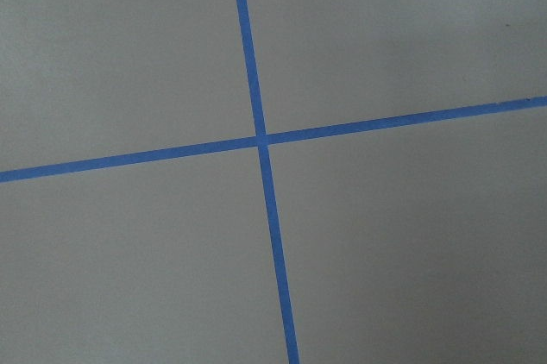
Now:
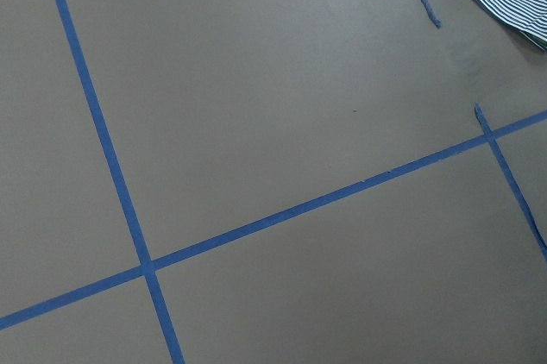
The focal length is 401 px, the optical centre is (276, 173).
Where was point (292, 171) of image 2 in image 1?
[424, 76]
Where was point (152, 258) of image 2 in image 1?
[267, 132]
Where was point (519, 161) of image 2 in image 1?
out of view
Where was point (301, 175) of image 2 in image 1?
[432, 83]
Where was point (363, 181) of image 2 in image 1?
[497, 103]
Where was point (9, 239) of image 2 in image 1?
[144, 85]
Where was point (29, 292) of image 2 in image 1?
[155, 137]
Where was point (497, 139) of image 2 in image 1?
out of view
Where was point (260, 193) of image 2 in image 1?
[384, 92]
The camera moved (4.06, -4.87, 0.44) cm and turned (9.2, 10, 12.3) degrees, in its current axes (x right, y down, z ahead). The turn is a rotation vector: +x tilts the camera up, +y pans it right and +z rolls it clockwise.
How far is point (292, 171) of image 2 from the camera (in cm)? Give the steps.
Same point in image 1: (424, 76)
Lens distortion: small
Corrected for the turn = (424, 76) rotated by (-9.2, -10, -12.3) degrees = (331, 125)
Disparity in y = 125 - 171 = -46 px
Pixels from centre = 125 - 173 = -48 px
Depth = (focal length * move down - pixels from centre * move ahead) / disparity = (401 * (-4.87) - (-48) * 0.44) / (-46) = (-1952.87 - (-21.12)) / (-46) = -1931.75 / (-46) = 42.0 cm
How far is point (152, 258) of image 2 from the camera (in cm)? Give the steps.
Same point in image 1: (267, 132)
Lens distortion: small
Corrected for the turn = (267, 132) rotated by (-9.2, -10, -12.3) degrees = (195, 207)
Disparity in y = 207 - 258 = -51 px
Pixels from centre = 207 - 173 = 34 px
Depth = (focal length * move down - pixels from centre * move ahead) / disparity = (401 * (-4.87) - 34 * 0.44) / (-51) = (-1952.87 - 14.96) / (-51) = -1967.83 / (-51) = 38.6 cm
